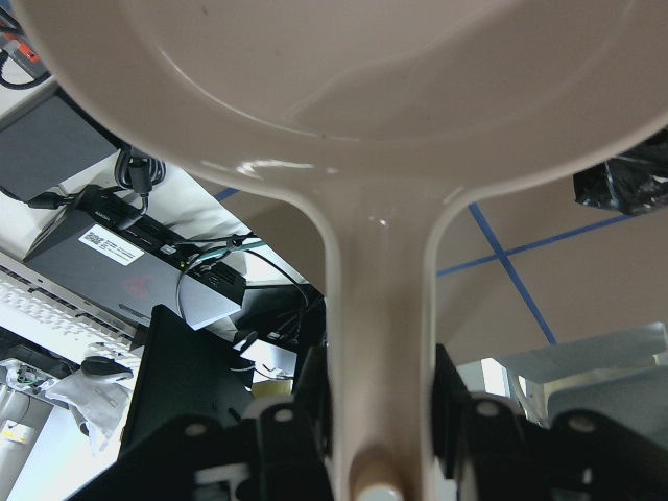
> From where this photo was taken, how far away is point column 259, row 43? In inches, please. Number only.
7.4
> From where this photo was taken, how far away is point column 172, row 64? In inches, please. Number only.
7.2
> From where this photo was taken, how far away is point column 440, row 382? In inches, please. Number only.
5.1
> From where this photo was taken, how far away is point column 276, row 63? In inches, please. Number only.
7.5
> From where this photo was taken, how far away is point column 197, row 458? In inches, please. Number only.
3.8
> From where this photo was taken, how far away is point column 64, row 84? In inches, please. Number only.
5.3
